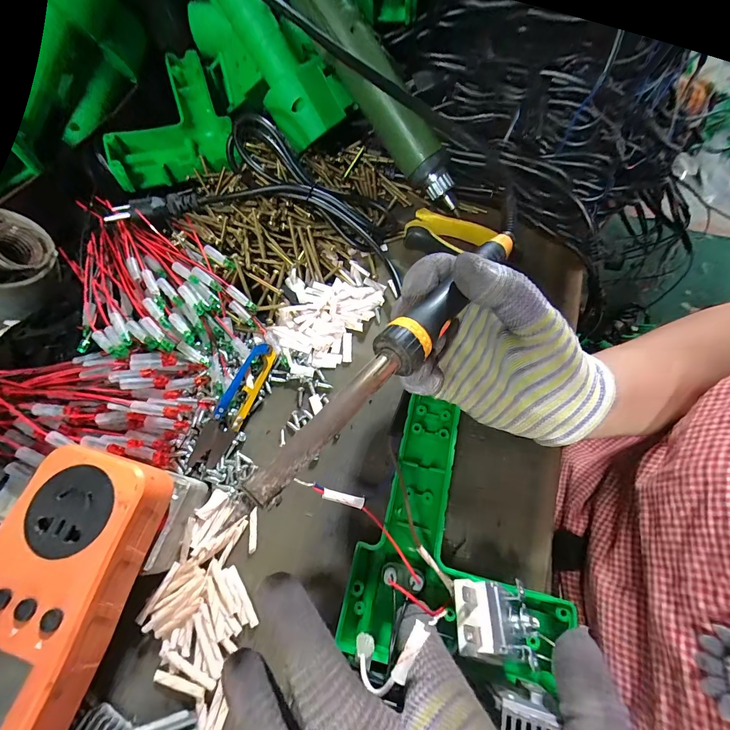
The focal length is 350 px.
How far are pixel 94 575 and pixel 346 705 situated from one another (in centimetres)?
12.6

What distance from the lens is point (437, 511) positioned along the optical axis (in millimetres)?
212

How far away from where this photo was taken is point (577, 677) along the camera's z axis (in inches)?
5.66

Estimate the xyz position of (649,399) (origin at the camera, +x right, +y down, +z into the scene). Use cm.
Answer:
(17.9, 2.2, 22.0)

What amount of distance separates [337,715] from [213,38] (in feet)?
1.694

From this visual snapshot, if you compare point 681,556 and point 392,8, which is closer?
point 681,556

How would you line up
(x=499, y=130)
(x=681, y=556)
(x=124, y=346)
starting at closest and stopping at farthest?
1. (x=681, y=556)
2. (x=124, y=346)
3. (x=499, y=130)

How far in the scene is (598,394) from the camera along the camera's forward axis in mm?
200

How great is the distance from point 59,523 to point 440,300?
0.217 m

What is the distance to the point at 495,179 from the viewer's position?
0.329 m

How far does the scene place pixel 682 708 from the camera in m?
0.163

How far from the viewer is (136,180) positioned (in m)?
0.339

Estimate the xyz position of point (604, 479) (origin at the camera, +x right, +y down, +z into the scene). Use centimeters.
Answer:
(20.4, 9.7, 29.7)

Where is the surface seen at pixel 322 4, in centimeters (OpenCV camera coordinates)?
(-3.4, -28.5, 27.6)

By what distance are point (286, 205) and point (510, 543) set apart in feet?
1.016

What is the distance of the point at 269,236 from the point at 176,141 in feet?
0.510

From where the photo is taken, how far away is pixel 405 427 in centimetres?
22.7

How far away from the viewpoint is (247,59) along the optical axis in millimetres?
315

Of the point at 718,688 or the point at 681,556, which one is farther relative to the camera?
the point at 681,556

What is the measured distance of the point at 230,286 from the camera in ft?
0.906

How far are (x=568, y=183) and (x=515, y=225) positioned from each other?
0.213 ft

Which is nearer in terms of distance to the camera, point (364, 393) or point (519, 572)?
point (364, 393)

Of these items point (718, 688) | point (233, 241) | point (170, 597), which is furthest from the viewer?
point (233, 241)
